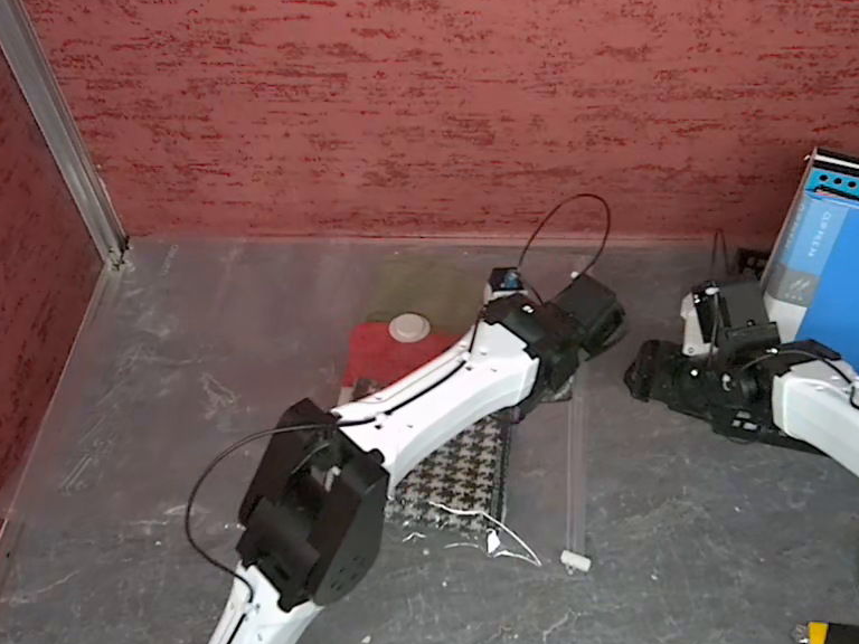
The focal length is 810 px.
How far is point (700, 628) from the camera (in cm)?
87.7
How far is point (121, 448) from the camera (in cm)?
99.4
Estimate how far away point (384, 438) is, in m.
0.574
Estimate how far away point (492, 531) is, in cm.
90.3
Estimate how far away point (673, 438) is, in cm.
102.6
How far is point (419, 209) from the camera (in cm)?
122.0
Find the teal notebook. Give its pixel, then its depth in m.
(856, 180), 0.875 m
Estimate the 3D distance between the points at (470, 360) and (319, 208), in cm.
64.5
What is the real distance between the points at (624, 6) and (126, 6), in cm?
59.5
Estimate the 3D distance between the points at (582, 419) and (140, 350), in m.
0.596
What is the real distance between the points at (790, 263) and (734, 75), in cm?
29.2
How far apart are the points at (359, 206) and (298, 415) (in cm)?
68.6
